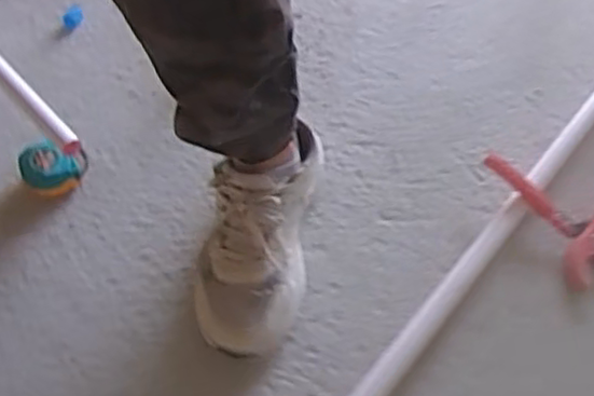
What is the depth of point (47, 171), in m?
0.82
